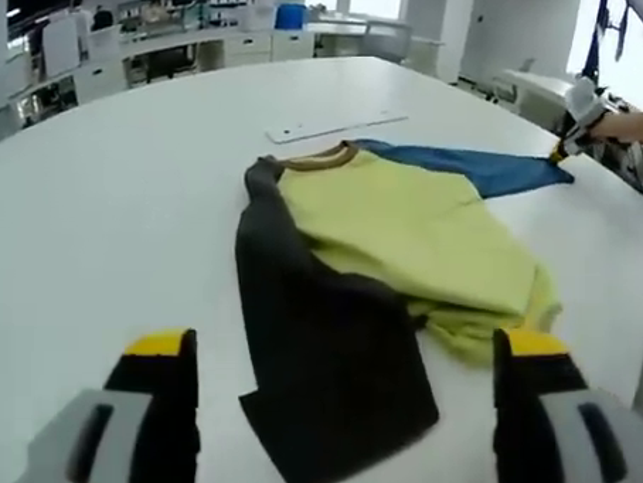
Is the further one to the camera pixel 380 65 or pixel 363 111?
pixel 380 65

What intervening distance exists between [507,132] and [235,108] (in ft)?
2.06

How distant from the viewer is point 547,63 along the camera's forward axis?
3.06 metres

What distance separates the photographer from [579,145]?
1.223ft

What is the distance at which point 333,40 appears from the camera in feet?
8.74

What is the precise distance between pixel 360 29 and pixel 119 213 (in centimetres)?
328.8

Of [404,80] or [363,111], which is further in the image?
[404,80]

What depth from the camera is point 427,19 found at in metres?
3.32

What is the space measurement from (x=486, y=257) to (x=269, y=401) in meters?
0.21

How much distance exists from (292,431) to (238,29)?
2.94 meters

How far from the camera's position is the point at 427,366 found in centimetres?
20.5

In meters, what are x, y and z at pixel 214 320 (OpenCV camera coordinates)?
(-0.087, 0.066, 0.226)

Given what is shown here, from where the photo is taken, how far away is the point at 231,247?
0.28m

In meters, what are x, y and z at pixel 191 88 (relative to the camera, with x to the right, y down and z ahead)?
(-0.357, -0.397, 0.671)

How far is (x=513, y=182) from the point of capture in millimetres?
403

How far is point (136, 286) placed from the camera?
0.24 m

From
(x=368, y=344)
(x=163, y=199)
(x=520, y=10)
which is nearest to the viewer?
(x=368, y=344)

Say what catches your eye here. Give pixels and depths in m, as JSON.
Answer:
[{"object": "shirt", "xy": [400, 237], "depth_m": 0.271}, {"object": "table", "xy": [88, 201], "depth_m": 0.317}]
